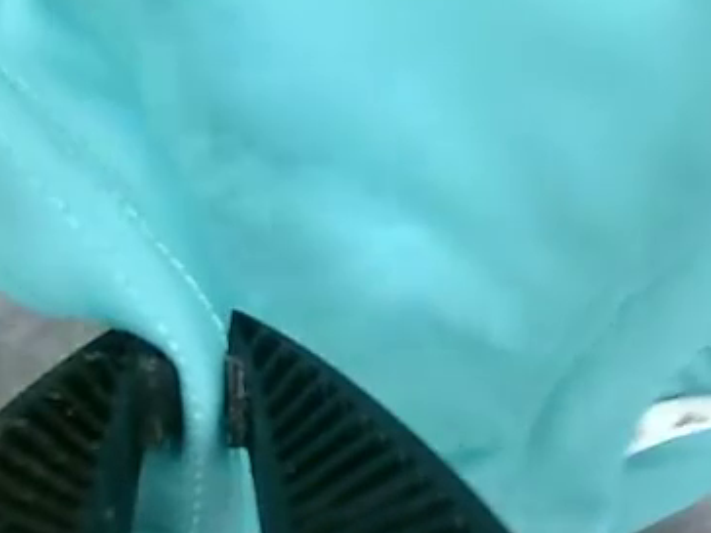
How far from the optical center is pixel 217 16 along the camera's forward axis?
0.144 meters

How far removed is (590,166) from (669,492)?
72mm

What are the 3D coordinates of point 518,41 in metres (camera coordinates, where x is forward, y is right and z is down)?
(0.152, 0.027, -0.038)

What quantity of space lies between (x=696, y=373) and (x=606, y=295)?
0.022 m

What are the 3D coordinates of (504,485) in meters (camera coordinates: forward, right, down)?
(0.183, 0.029, 0.043)

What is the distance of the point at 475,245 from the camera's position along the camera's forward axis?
0.543 ft

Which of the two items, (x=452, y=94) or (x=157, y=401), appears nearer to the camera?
(x=157, y=401)

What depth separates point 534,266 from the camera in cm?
16.8

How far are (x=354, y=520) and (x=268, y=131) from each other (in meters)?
0.079

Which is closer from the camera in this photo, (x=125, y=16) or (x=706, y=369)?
(x=125, y=16)

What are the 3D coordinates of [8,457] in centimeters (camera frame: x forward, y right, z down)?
(9.6, -3.8, 2.1)

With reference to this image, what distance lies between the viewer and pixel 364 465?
4.00 inches

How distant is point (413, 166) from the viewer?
0.520 ft

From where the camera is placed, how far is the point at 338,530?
93 millimetres

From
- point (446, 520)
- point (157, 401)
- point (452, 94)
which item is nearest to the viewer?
point (446, 520)

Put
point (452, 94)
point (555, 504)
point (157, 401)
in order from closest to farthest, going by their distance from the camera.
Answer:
point (157, 401)
point (452, 94)
point (555, 504)

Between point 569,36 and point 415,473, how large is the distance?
0.086m

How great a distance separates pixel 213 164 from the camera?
15.4 cm

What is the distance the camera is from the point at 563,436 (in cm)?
17.7

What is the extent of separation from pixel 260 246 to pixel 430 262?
31 millimetres

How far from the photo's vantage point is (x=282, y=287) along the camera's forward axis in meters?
0.163

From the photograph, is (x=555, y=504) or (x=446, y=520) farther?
(x=555, y=504)
